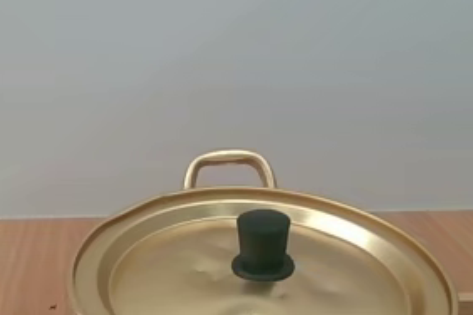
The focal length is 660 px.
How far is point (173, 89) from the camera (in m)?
0.458
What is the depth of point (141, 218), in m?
0.334
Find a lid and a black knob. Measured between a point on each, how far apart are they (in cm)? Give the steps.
Lid: at (227, 290), depth ≈ 28.4 cm
Black knob: at (260, 262), depth ≈ 28.9 cm
Offset in the image plane ≈ 1.9 cm
Depth offset = 28.9 - 28.4 = 0.5 cm
Distance = √(offset in the image plane² + depth offset²) = √(1.9² + 0.5²) = 2.0 cm
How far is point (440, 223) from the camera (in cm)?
50.3
